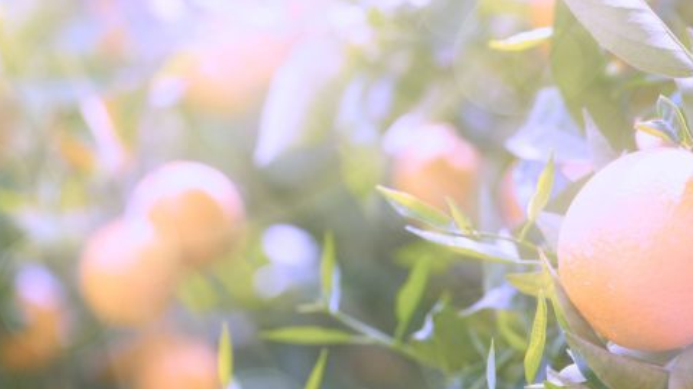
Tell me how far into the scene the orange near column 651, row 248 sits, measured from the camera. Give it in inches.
24.8
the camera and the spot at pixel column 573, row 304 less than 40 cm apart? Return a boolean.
False
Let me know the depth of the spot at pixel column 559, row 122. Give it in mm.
826
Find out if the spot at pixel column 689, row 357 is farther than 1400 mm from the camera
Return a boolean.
False
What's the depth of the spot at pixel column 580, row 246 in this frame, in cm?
65.2
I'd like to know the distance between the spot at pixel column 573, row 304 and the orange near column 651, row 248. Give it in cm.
4.8
